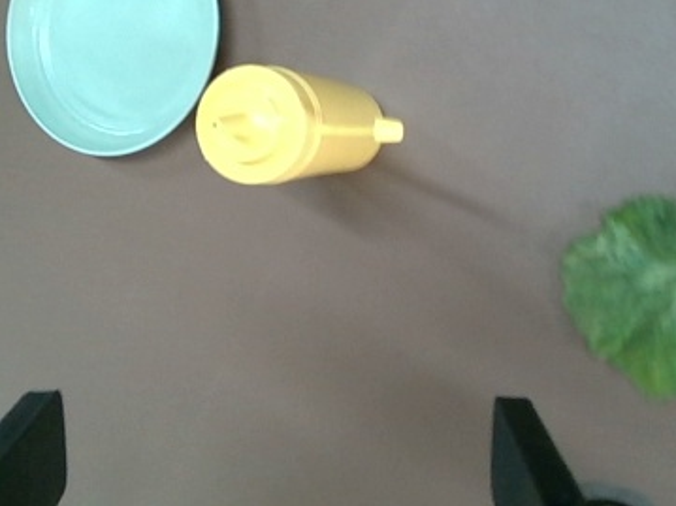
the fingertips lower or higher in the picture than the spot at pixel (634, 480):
higher
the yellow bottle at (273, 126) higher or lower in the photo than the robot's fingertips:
higher
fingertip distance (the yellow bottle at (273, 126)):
22.1cm
